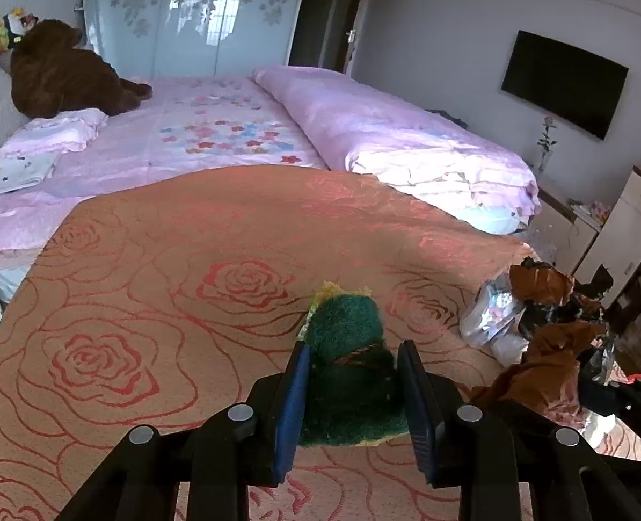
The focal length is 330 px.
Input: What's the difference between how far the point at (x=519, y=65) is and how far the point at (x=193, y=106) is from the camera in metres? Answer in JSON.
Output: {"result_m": 0.49}
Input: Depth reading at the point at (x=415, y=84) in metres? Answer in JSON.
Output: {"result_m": 2.83}
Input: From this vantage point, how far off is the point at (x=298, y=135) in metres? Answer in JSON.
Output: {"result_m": 1.01}
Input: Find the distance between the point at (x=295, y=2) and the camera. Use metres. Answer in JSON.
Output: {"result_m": 2.69}
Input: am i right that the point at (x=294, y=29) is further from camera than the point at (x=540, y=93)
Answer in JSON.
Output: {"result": true}
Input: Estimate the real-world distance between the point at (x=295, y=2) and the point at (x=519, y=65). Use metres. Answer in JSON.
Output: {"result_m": 2.34}
